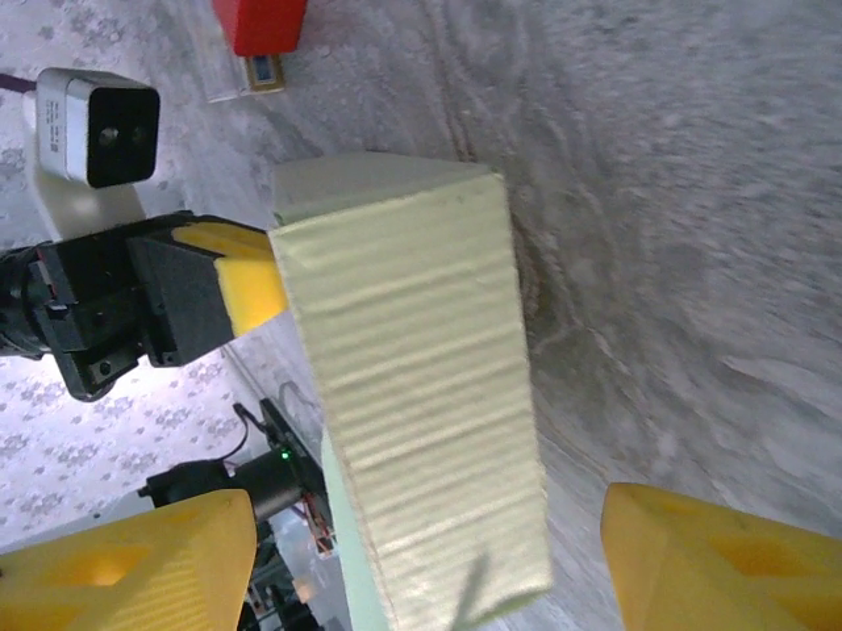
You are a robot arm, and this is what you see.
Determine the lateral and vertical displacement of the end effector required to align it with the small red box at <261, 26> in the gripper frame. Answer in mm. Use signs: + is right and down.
[-70, -91]

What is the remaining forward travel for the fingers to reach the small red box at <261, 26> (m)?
0.184

